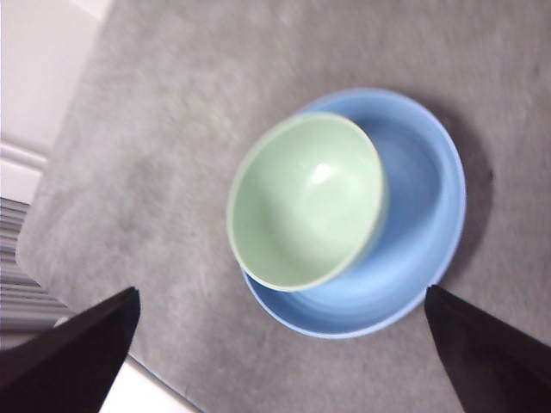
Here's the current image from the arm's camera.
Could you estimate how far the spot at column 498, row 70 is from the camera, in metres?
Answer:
The spot at column 498, row 70 sits about 0.282 metres away.
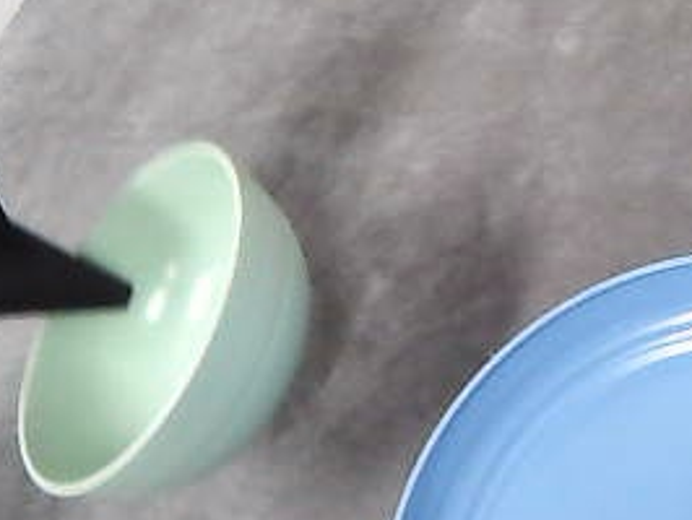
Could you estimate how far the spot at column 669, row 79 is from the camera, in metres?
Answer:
The spot at column 669, row 79 sits about 0.466 metres away.
